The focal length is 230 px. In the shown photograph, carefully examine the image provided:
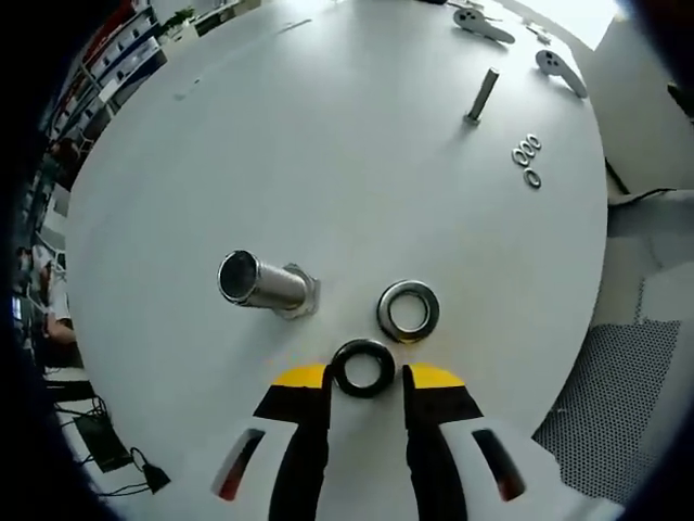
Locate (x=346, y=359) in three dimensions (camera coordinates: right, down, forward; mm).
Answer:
(-11, 54, 122)

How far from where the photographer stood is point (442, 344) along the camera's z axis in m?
0.12

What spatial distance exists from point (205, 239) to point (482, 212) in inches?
7.94

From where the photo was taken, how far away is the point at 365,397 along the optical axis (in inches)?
4.63

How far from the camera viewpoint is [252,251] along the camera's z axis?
0.14 m

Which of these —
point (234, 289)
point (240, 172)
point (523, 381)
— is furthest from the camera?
point (240, 172)

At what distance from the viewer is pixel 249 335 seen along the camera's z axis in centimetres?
12.7

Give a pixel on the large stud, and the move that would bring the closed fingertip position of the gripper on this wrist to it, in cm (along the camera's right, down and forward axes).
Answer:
(260,282), offset (-3.3, -4.4, -5.3)

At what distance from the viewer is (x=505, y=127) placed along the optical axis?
16.4cm

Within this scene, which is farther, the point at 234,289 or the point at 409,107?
the point at 409,107

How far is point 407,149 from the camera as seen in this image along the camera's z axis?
0.15 meters

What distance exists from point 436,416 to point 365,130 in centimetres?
18.4

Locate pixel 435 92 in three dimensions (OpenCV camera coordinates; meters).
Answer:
(0.069, -0.169, 0.172)

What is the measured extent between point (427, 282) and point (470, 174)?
90 mm

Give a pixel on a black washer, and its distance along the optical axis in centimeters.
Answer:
[363,368], 12.3 centimeters

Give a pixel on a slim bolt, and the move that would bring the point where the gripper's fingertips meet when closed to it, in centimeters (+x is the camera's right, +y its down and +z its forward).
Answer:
[482, 96], offset (9.6, -18.6, 0.6)

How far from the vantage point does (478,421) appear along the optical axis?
0.06 meters

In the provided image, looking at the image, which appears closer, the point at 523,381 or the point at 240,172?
the point at 523,381

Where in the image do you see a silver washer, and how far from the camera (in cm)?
[409,309], 13.0 cm

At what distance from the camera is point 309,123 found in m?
0.16

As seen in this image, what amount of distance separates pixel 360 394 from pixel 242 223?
0.445 ft
